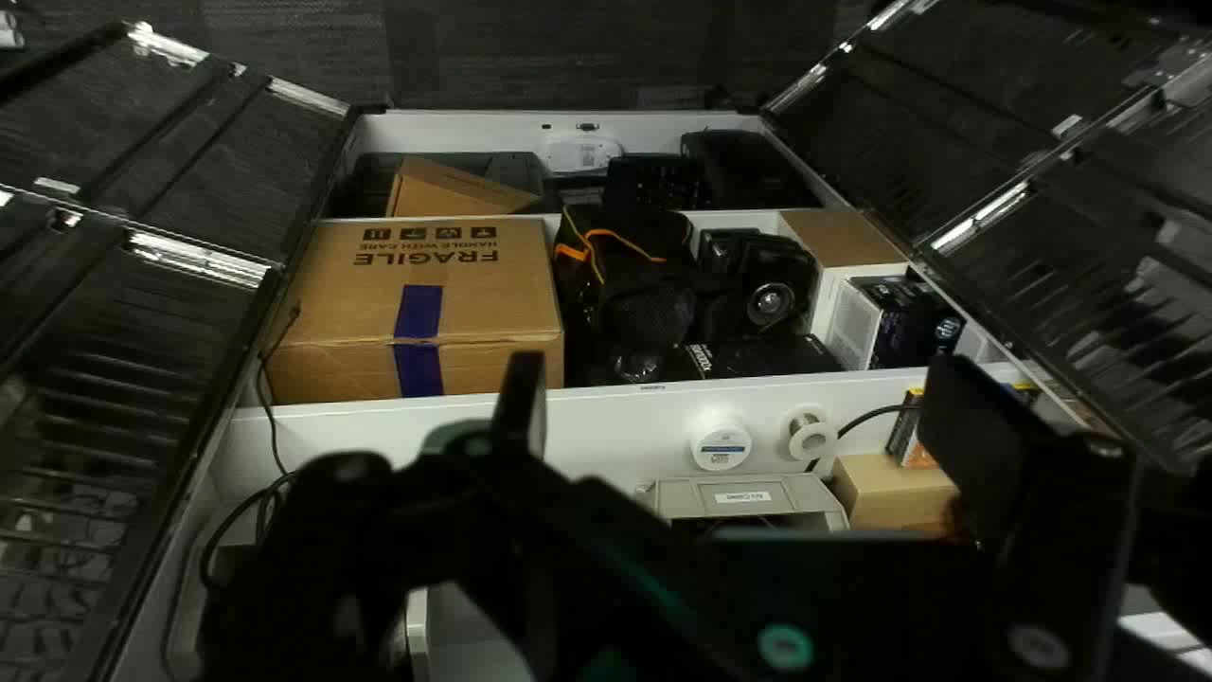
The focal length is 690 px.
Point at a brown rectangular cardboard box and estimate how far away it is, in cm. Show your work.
Location: (422, 295)
Edge pixels: (299, 313), (555, 302)
Apparent size = √((555 − 299)² + (313 − 302)²) = 256 px
Real size ≈ 29.4 cm
Depth = focal length × real size / apparent size = 690 × 29.4 / 256 = 79.2 cm
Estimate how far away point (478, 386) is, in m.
0.802
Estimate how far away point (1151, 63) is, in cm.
85.3
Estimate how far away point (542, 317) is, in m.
0.815
